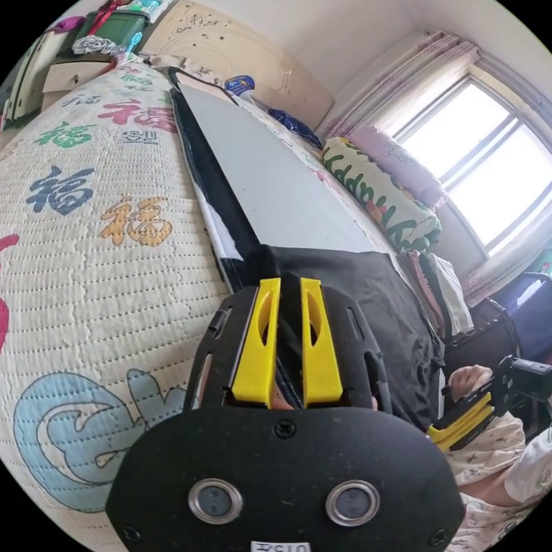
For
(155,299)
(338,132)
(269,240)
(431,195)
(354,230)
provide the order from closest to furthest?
(155,299) < (269,240) < (354,230) < (431,195) < (338,132)

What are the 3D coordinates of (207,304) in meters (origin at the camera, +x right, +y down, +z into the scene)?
(-0.068, 0.028, 0.186)

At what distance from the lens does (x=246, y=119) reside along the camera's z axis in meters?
0.804

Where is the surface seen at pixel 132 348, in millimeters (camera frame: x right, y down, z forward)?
(-114, 56, 124)

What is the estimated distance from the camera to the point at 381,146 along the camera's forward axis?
1292mm

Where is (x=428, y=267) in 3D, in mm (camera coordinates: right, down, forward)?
(831, -50, 854)

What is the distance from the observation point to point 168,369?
0.433ft

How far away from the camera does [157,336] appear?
0.464 feet

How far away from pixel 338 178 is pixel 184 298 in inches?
63.75

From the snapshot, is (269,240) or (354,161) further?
(354,161)

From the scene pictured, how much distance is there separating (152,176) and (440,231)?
174.2cm

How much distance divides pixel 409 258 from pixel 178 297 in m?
1.154

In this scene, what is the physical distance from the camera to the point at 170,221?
21.0 centimetres

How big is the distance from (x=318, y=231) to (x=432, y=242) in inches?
60.90

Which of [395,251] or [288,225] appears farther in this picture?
[395,251]

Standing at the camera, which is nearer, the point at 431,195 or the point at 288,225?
the point at 288,225

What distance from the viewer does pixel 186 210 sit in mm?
233

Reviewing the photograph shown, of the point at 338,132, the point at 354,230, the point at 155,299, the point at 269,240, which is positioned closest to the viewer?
the point at 155,299

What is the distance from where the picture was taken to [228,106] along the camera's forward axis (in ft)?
2.730

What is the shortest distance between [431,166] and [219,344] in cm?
269.8

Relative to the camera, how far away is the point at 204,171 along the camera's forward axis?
293mm

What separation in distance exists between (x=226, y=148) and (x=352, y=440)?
1.715 ft

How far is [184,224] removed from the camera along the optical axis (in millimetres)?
219
